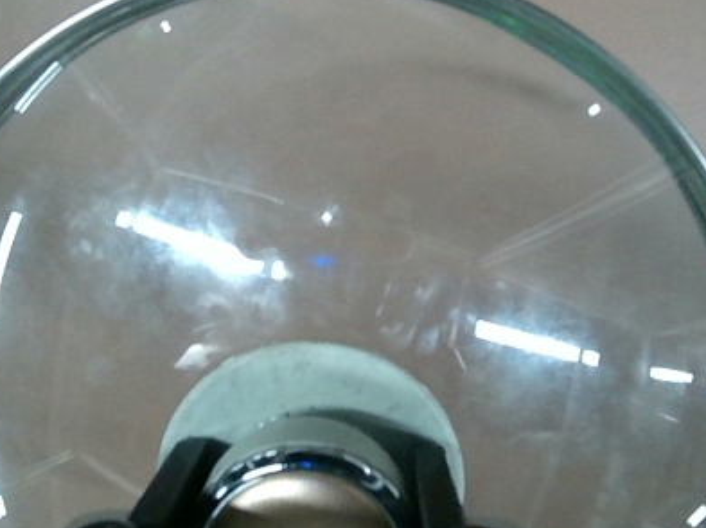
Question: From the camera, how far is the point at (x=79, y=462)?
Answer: 22.1 cm.

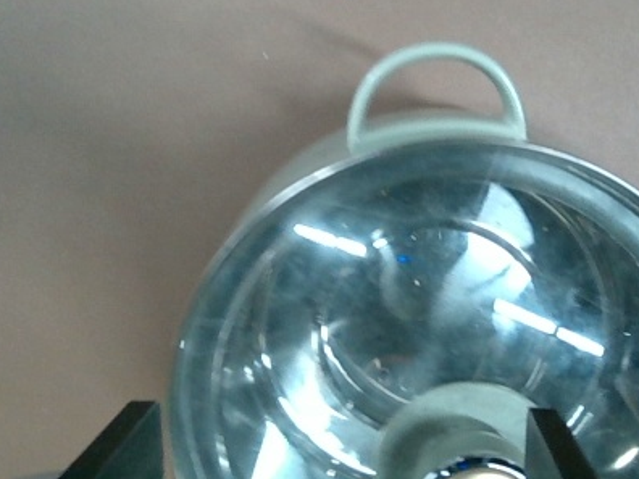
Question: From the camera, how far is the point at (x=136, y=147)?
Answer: 38.0 cm.

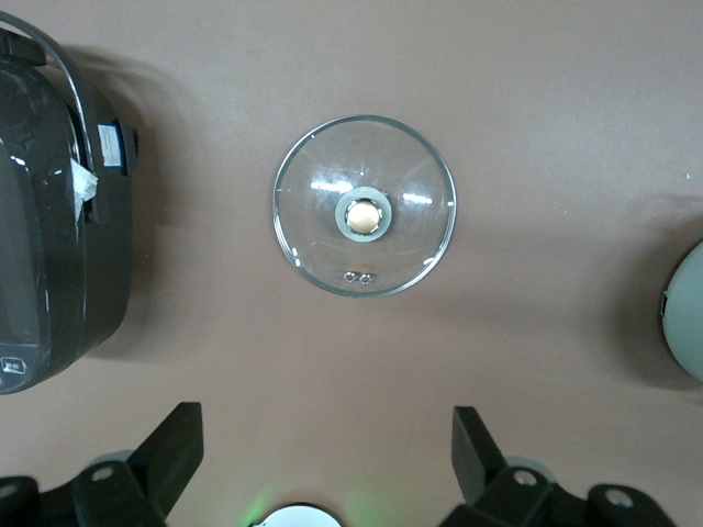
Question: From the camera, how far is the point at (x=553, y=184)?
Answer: 55.4 cm.

